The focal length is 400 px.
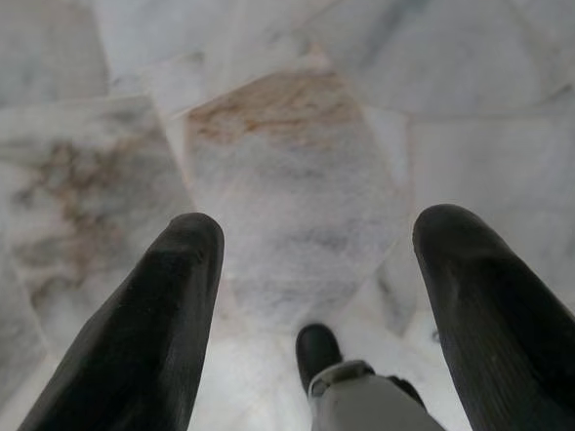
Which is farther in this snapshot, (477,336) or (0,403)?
(0,403)

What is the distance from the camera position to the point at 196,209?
650 mm

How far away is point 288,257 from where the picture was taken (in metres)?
0.64

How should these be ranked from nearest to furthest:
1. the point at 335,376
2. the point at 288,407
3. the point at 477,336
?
1. the point at 477,336
2. the point at 335,376
3. the point at 288,407

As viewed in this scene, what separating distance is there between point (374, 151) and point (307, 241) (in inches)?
7.23

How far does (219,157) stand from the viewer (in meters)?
0.66

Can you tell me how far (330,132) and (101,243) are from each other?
0.42 meters

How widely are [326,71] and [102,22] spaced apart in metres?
0.40

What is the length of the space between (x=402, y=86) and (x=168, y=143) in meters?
0.40

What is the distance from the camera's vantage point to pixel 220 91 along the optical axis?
26.08 inches

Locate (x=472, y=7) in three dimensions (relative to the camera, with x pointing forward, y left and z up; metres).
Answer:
(0.737, -0.349, 0.393)

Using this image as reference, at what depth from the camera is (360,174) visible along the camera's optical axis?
2.124ft

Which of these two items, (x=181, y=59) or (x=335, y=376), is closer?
(x=335, y=376)

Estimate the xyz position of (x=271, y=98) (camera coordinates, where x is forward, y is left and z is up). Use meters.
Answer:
(0.658, 0.026, 0.193)

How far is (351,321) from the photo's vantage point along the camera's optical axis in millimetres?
635

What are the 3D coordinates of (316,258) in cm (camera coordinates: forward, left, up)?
(64.2, -4.7, -7.0)

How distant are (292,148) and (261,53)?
6.72 inches

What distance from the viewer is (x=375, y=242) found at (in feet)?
2.10

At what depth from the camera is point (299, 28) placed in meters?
0.66

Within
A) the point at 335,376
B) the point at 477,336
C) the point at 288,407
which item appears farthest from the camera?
the point at 288,407

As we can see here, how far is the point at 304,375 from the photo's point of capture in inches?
23.37

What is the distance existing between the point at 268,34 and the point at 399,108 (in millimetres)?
252
